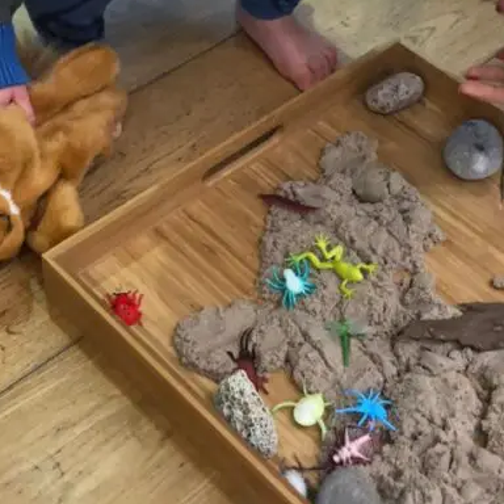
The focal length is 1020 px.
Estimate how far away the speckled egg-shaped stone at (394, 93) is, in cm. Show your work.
Endpoints: (366, 107), (423, 79)
True span ~ 6.7 cm
Span in the image = sqrt((423 - 366)**2 + (107 - 79)**2) = 64 px
Depth = focal length * true span / span in the image = 1020 * 6.7 / 64 = 106.8 cm
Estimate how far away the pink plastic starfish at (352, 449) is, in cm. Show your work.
Endpoints: (333, 452), (373, 452)
True span ~ 3.2 cm
Span in the image = 373 - 333 = 40 px
Depth = focal length * true span / span in the image = 1020 * 3.2 / 40 = 81.6 cm
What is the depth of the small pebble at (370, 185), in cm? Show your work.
Endpoints: (372, 163), (371, 203)
True span ~ 3.9 cm
Span in the image = sqrt((372 - 371)**2 + (203 - 163)**2) = 40 px
Depth = focal length * true span / span in the image = 1020 * 3.9 / 40 = 99.5 cm
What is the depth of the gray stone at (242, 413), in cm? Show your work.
Endpoints: (224, 377), (274, 455)
True span ~ 7.6 cm
Span in the image = sqrt((274 - 224)**2 + (455 - 377)**2) = 93 px
Depth = focal length * true span / span in the image = 1020 * 7.6 / 93 = 83.4 cm
